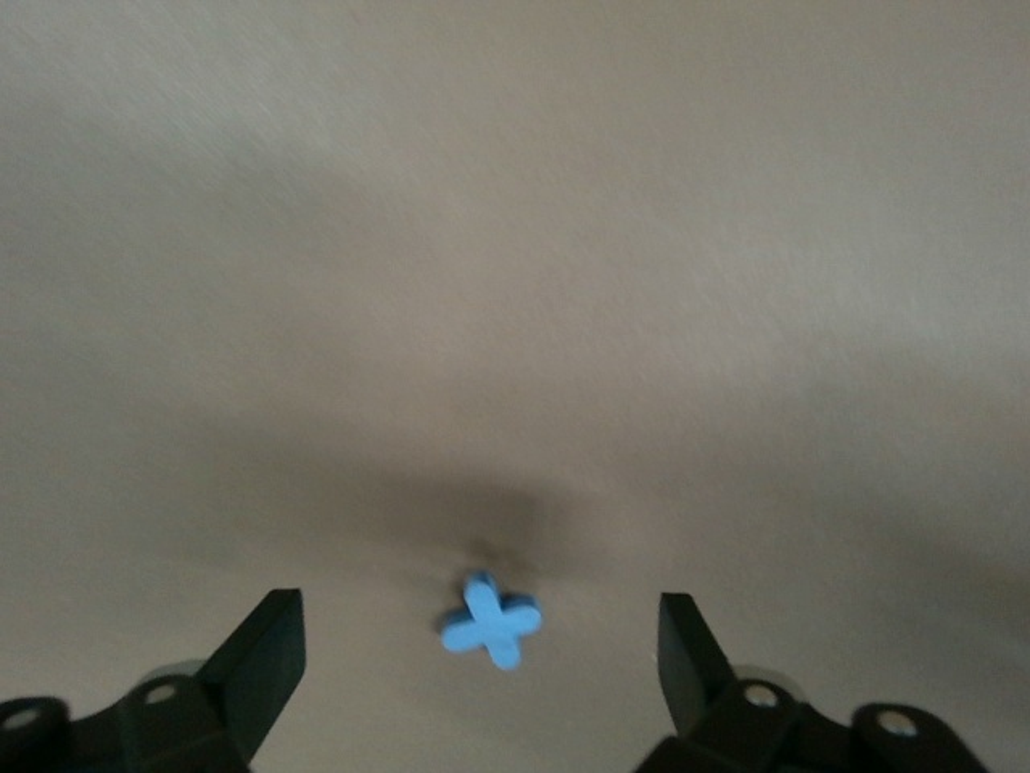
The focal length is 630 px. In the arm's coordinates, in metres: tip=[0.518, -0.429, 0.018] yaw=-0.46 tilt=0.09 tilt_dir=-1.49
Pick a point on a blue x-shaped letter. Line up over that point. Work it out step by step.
Blue x-shaped letter: pixel (488, 619)
Where the gripper would land: (481, 602)
Offset right in the picture: about 0.002 m
Offset up in the picture: about -0.006 m
Picture right, in the arm's axes = (cos(yaw), sin(yaw)) = (cos(-0.46), sin(-0.46)) = (0.896, -0.444)
Picture up, in the arm's axes = (-sin(yaw), cos(yaw)) = (0.444, 0.896)
Move = offset right * picture right + offset up * picture up = 0.002 * (0.896, -0.444) + (-0.006) * (0.444, 0.896) = (-0.001, -0.006) m
Goal = tip + move = (0.518, -0.429) + (-0.001, -0.006) = (0.517, -0.435) m
Distance to move = sqrt((-0.001)^2 + (-0.006)^2) = 0.006 m
Lined up already (within 0.02 m)? 0.006 < 0.02, so yes
